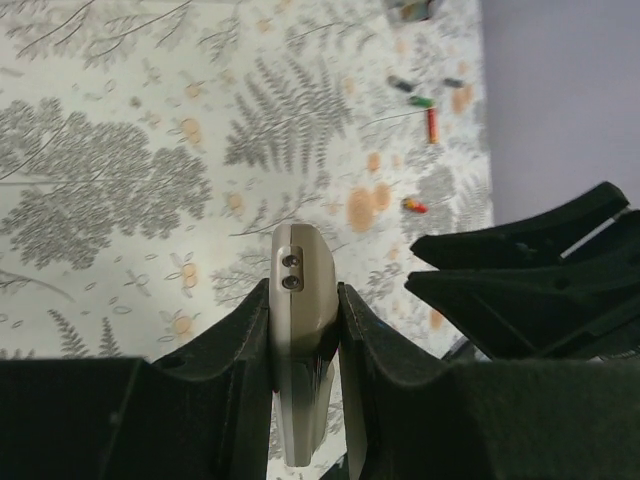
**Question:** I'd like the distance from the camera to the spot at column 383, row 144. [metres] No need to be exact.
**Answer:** 0.43 metres.

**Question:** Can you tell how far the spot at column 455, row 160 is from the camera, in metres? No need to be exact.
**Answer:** 0.56 metres.

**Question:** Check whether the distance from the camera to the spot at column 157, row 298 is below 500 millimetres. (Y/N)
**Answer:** Y.

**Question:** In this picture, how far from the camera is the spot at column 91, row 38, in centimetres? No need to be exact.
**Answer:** 22 centimetres.

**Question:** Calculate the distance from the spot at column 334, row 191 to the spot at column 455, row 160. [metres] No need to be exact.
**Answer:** 0.27 metres.

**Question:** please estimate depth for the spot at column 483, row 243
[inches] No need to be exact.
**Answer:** 10 inches.

